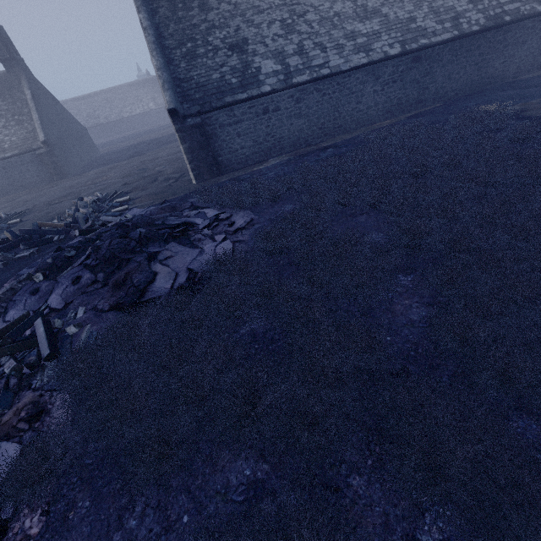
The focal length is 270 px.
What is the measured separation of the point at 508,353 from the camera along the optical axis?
3.15 m

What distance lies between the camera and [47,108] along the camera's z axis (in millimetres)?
26562

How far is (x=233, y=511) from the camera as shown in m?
2.69

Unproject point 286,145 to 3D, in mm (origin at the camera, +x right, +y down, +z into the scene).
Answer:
(814, -6489, 14078)

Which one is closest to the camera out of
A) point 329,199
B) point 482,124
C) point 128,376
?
point 128,376

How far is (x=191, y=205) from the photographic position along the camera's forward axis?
10.2 m

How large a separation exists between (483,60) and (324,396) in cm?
2085

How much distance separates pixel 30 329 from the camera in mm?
6293

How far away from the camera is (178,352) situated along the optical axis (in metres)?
4.14

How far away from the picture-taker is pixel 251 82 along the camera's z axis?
12.5m

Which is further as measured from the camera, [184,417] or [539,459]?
[184,417]

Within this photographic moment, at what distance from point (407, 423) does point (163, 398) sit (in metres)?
3.04

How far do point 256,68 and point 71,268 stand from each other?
38.7 feet

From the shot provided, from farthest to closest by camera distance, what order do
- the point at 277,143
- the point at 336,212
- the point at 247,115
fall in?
the point at 277,143 > the point at 247,115 > the point at 336,212

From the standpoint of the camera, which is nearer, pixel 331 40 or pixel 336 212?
pixel 336 212

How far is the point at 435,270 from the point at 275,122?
11.8 meters

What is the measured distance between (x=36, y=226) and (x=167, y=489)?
506 inches

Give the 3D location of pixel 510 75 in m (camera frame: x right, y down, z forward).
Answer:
(14.14, -11.46, 15.91)

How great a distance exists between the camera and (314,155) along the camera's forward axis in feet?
41.5

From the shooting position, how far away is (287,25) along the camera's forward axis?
1335cm

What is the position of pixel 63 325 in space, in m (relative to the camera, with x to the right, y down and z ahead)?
(-4.52, 1.21, 5.91)

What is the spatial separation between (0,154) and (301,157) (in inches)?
1062

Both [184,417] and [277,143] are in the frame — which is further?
[277,143]
